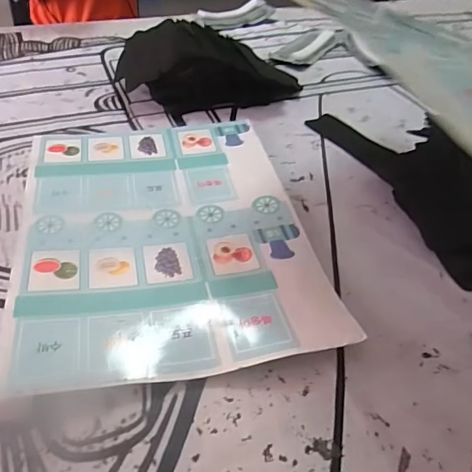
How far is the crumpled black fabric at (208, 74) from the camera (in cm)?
83.5
